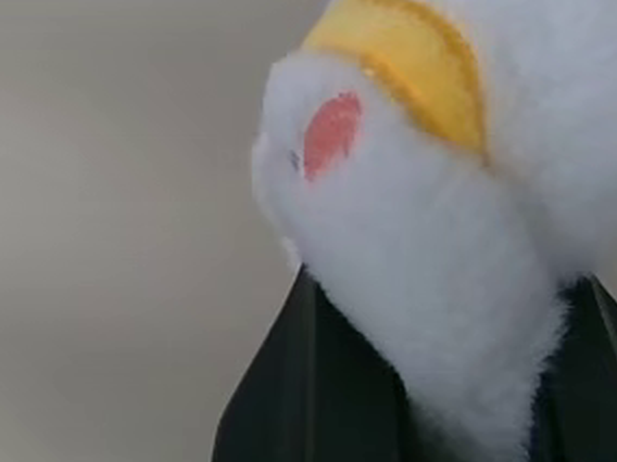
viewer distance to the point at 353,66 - 70 mm
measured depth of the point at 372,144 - 65 mm
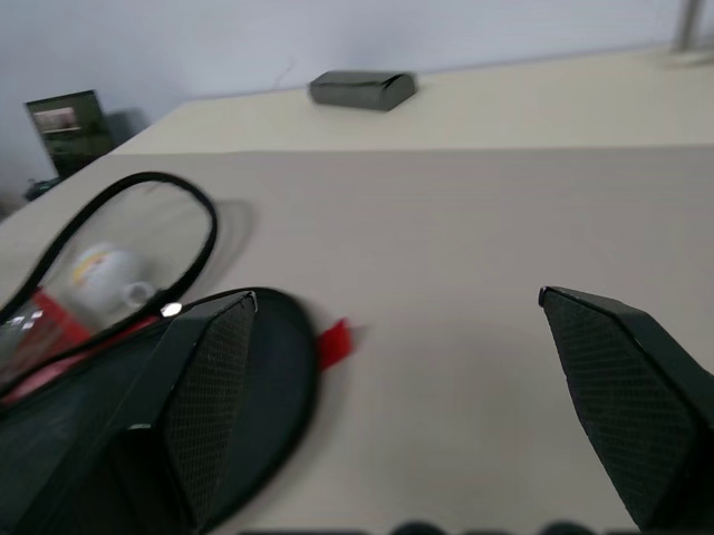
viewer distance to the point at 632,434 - 70 mm
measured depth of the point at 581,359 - 87 mm
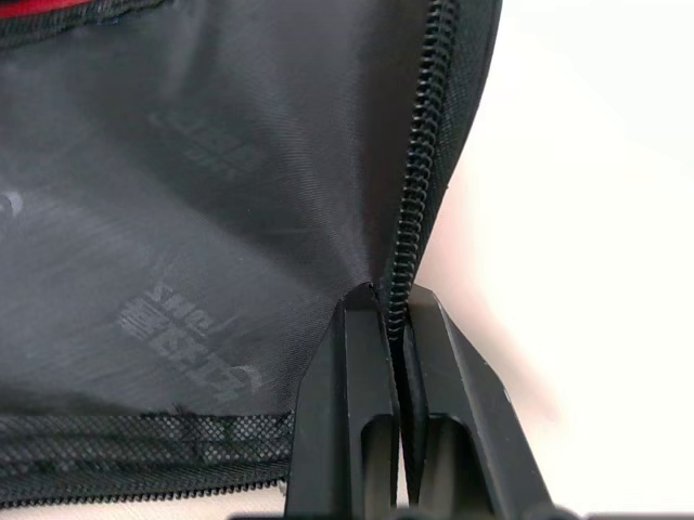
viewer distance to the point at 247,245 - 117 mm
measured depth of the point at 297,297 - 109 mm
